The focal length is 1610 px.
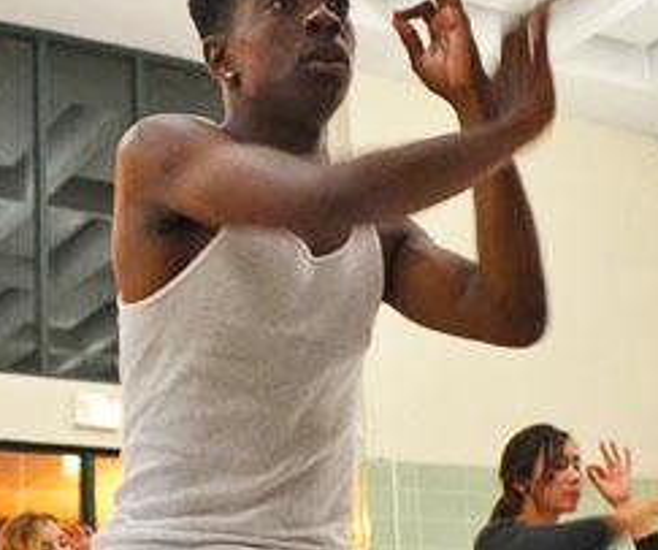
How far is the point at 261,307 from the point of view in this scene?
1560mm

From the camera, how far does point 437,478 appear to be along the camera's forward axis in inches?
450

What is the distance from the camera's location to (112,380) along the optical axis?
10.4 meters

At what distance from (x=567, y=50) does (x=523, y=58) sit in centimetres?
1072

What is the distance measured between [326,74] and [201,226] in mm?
202

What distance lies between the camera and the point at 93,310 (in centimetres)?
1058

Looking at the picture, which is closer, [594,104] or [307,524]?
[307,524]

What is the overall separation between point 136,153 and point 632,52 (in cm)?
1133

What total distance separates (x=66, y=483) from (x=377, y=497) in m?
2.28

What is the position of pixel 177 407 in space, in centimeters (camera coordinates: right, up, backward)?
(-15, -13, -157)

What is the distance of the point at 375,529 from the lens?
36.2ft

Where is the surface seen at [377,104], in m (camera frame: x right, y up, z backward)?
(0.34, 1.23, -11.99)

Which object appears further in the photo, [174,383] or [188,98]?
[188,98]

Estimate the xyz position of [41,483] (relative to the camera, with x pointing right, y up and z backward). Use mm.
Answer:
(-1797, -1303, -9965)

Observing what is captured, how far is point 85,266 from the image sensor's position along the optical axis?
35.5ft

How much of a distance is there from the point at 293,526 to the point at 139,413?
19 cm

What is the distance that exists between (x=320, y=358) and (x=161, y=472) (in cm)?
19

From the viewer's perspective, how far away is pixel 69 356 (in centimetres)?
1030

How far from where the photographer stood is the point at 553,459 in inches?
149

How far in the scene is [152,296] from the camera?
5.19ft
